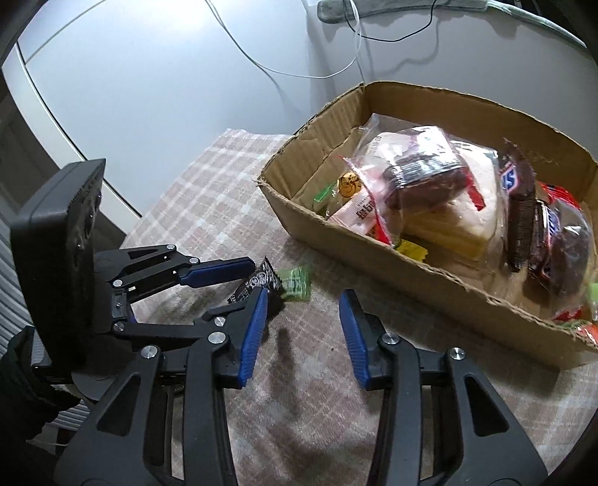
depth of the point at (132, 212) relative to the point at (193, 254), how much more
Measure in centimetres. about 10 centimetres
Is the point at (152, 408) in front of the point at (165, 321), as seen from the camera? yes
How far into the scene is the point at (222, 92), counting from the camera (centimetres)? about 37 centimetres
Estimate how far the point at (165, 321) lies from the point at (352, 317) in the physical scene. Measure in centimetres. about 18 centimetres
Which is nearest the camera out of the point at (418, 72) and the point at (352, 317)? the point at (352, 317)
